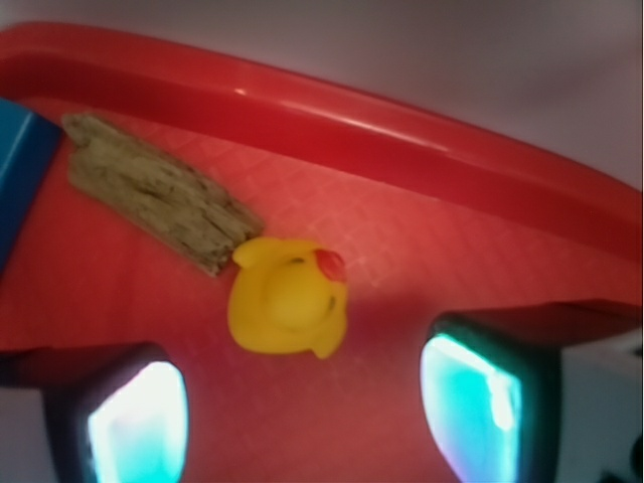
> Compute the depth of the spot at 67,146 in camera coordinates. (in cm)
11 centimeters
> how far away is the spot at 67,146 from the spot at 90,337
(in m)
0.07 meters
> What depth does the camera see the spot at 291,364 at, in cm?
11 centimeters
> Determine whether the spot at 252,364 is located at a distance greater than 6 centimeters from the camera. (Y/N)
Y
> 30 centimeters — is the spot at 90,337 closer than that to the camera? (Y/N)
Y
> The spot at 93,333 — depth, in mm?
108 millimeters
